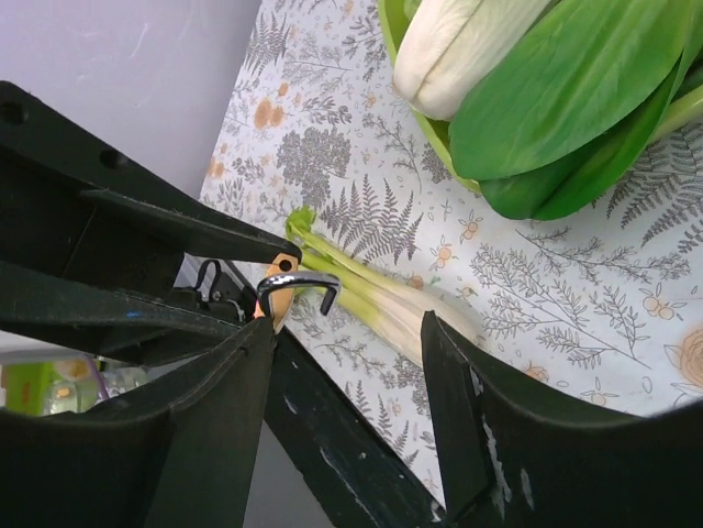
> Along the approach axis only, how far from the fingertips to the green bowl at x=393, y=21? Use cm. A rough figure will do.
Approx. 33 cm.
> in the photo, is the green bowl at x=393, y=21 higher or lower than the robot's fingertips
Higher.
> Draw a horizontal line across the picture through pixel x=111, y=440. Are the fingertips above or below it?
Above.
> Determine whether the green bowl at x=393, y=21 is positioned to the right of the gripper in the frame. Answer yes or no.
yes
